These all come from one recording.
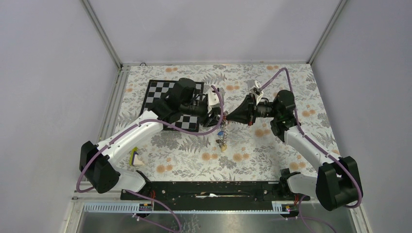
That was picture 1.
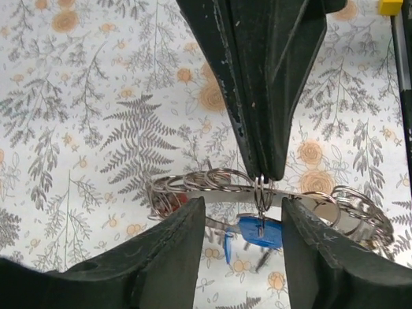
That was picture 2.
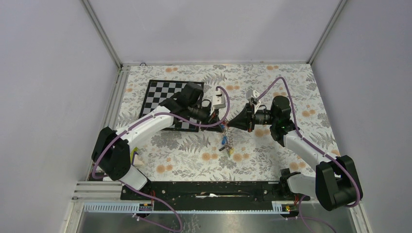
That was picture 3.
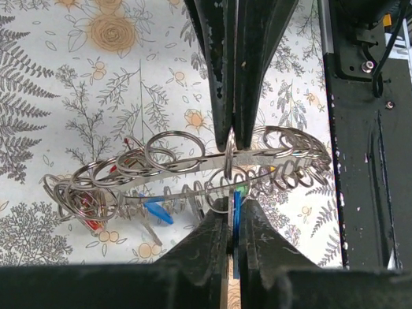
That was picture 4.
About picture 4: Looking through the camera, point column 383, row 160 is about 14.6in away.
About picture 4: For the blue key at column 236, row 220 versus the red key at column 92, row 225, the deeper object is the red key.
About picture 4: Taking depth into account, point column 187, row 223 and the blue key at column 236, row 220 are 8.2in apart.
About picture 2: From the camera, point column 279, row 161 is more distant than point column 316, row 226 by 0.8in.
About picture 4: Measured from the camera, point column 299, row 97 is 14.6in away.
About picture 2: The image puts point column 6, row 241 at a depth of 16.8in.
